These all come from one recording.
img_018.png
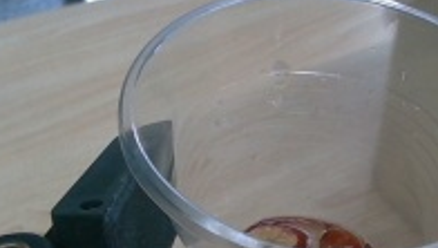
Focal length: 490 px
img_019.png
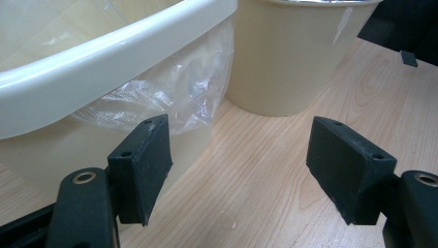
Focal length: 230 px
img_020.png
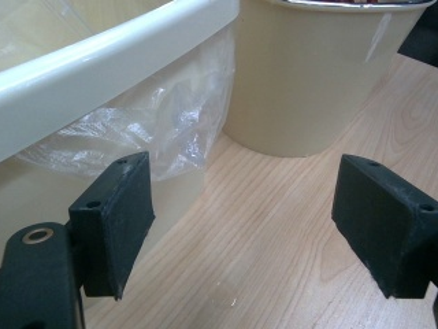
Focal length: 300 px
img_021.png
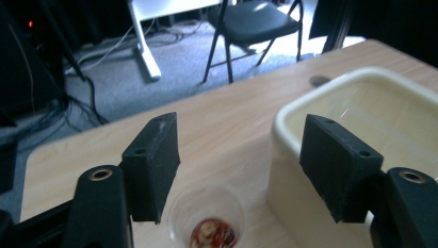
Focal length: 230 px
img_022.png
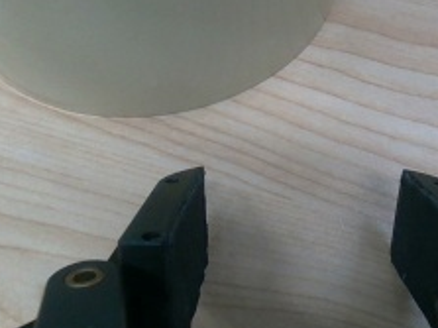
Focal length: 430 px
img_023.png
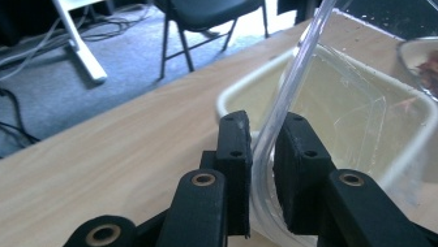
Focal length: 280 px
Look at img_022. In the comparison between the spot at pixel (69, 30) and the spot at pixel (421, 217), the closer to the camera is the spot at pixel (421, 217).
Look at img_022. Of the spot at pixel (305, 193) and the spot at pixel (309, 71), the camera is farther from the spot at pixel (309, 71).
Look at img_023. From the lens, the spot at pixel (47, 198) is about 37.4 cm away.
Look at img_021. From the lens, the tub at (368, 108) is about 26.8 cm away.
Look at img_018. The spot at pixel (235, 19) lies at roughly 10.7 cm from the camera.
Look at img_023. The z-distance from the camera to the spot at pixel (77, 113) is 137.6 cm.
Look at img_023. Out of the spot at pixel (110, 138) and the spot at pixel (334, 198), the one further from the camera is the spot at pixel (110, 138).
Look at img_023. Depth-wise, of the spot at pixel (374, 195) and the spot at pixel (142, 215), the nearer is the spot at pixel (374, 195).
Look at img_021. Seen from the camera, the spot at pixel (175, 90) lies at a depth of 144.1 cm.
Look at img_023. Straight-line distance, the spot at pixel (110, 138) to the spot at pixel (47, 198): 11.3 cm.
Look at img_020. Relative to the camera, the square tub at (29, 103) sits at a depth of 7.1 cm.
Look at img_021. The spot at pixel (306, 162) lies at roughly 10.1 cm from the camera.
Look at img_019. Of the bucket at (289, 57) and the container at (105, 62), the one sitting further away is the bucket.
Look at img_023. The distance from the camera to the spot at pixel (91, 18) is 191.0 cm.
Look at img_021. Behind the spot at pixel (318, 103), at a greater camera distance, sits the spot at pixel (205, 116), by 18.2 cm.
